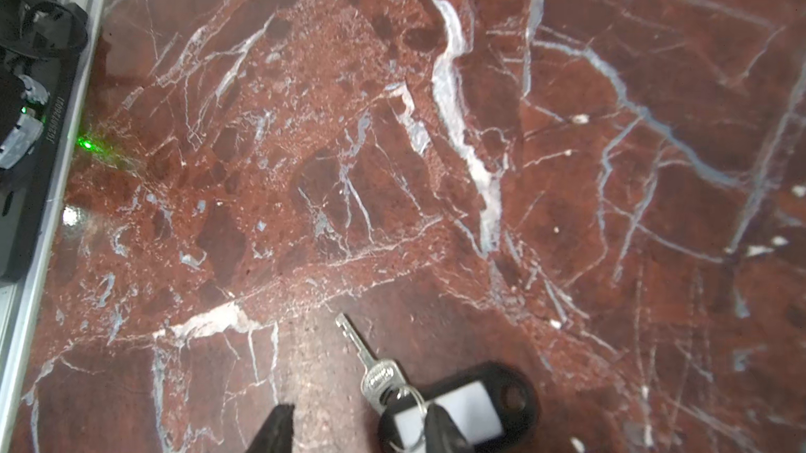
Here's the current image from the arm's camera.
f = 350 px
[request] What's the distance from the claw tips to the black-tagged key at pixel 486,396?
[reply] 4.4 centimetres
